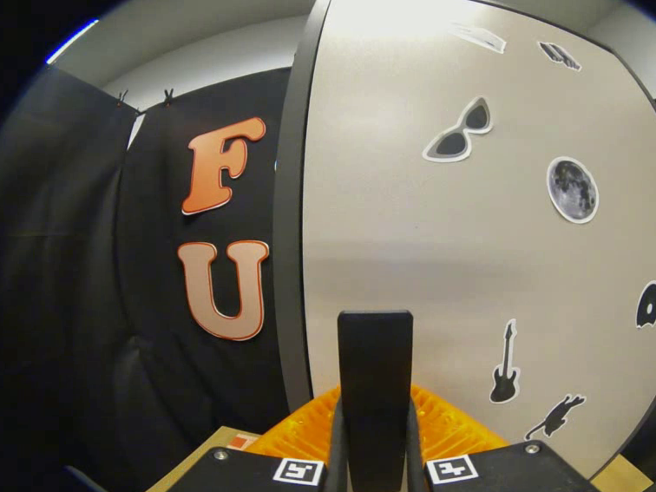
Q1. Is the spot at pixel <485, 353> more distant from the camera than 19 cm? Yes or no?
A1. No.

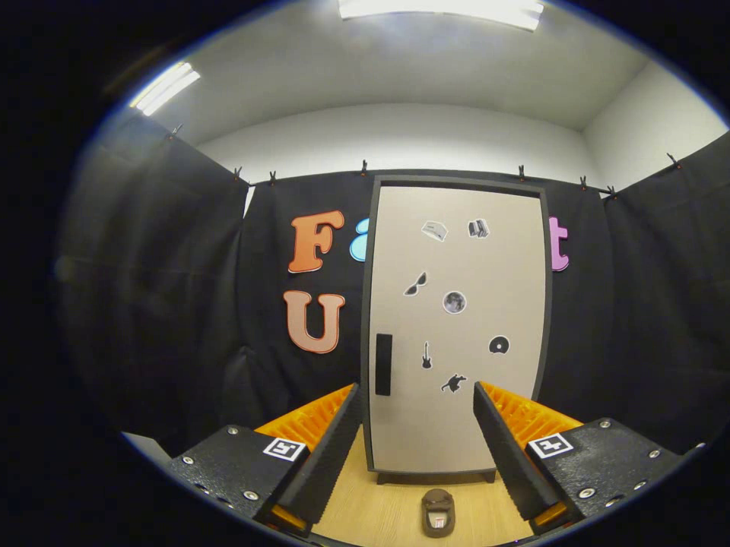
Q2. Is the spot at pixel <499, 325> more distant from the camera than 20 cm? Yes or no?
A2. Yes.

